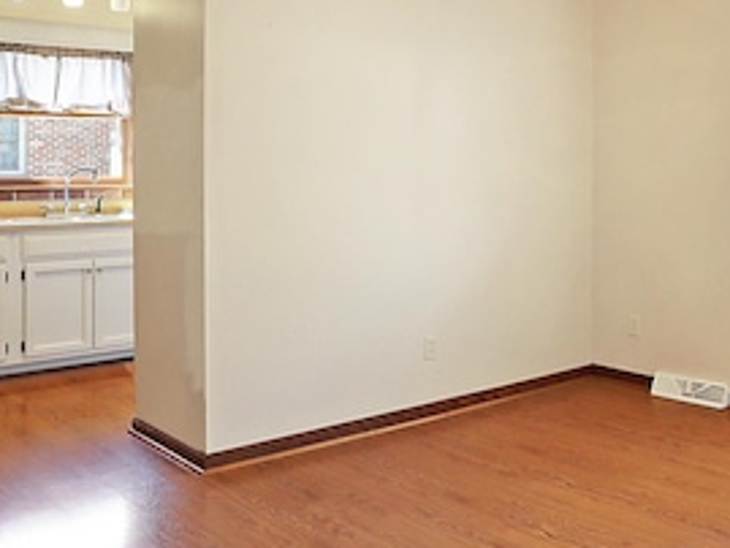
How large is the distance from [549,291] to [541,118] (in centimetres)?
107

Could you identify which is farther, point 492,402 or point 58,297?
point 58,297

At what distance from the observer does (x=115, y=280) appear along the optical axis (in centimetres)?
619

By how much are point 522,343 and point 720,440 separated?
1431 millimetres

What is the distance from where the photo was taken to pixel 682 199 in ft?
15.8

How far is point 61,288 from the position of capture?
6052 mm

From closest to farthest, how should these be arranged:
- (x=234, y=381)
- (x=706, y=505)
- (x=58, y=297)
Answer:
1. (x=706, y=505)
2. (x=234, y=381)
3. (x=58, y=297)

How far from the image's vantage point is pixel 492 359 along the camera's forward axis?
511 cm

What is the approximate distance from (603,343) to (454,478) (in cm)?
202

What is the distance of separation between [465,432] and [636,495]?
1161mm

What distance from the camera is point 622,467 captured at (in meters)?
3.83

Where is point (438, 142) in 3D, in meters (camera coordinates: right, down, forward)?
(0.40, -0.72, 4.75)

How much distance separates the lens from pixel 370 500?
12.0 feet

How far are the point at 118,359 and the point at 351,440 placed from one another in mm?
2468

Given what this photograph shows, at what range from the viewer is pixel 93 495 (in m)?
3.96

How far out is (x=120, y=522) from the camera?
3656 mm

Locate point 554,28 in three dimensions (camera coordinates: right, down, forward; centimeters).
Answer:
(116, -151, 517)

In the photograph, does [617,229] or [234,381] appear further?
[617,229]

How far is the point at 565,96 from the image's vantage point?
5.26m

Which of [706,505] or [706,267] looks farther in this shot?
[706,267]

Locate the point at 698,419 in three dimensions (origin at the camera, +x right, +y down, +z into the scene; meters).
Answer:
(1.76, 0.78, 4.48)

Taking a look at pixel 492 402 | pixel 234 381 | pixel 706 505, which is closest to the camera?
pixel 706 505

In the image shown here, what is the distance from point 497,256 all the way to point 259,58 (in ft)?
5.96
